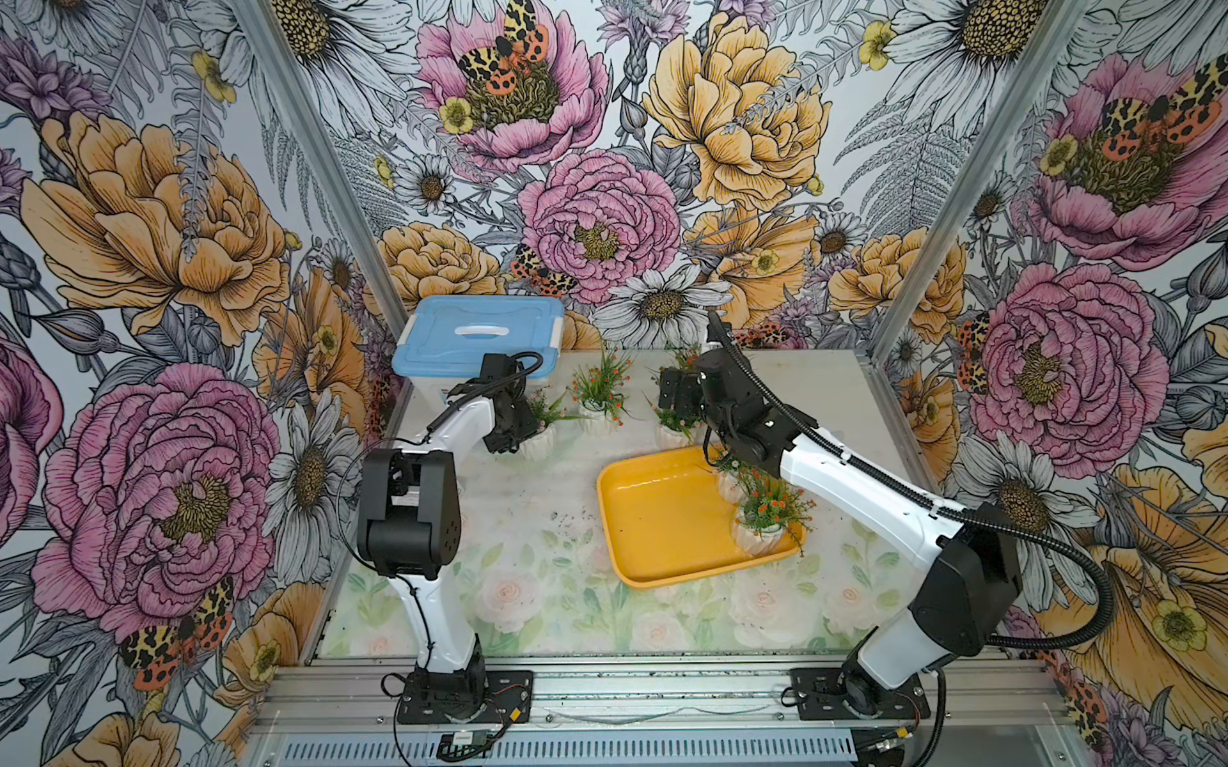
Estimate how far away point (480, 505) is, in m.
0.975
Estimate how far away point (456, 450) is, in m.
0.589
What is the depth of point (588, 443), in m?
1.079
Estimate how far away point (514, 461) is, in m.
1.032
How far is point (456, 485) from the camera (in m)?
0.549
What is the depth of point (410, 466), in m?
0.551
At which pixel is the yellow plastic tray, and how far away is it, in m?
(666, 519), 0.947 m
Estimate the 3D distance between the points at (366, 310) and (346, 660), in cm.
68.4
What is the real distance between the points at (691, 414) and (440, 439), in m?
0.362
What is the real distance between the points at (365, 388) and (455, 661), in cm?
65.2
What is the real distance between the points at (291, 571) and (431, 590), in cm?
43.8
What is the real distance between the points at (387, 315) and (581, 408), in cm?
51.7
